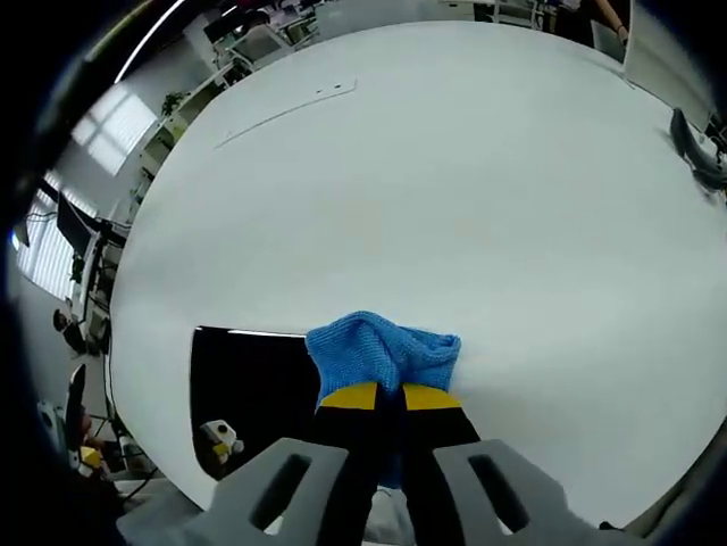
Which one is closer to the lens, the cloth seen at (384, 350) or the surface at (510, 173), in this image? the cloth seen at (384, 350)
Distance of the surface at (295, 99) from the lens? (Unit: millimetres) approximately 303 mm
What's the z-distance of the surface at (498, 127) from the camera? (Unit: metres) approximately 0.183 m
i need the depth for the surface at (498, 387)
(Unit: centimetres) approximately 11.7 cm
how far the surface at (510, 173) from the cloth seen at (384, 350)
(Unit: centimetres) approximately 17.1 cm
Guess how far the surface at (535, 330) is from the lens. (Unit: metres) approximately 0.122 m
